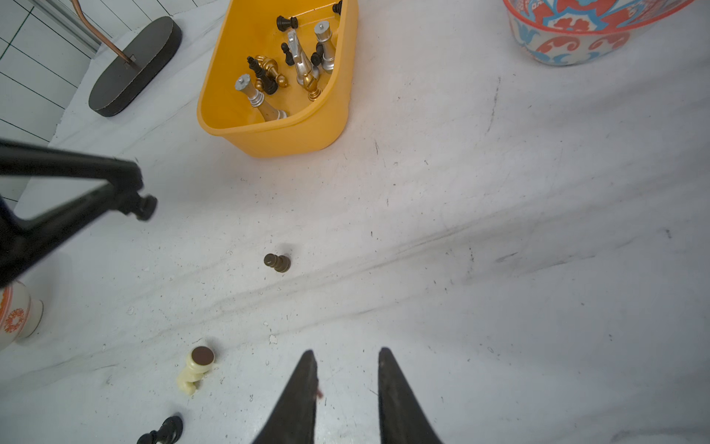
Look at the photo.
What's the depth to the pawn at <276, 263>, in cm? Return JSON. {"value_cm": 23.1}
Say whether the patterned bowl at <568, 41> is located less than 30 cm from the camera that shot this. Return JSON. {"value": true}
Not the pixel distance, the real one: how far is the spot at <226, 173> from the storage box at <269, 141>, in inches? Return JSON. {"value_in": 4.1}
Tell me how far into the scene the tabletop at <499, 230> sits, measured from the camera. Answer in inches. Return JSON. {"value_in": 7.8}
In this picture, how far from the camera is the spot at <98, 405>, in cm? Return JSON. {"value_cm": 27.0}
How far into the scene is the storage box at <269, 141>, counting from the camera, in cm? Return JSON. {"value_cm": 25.0}
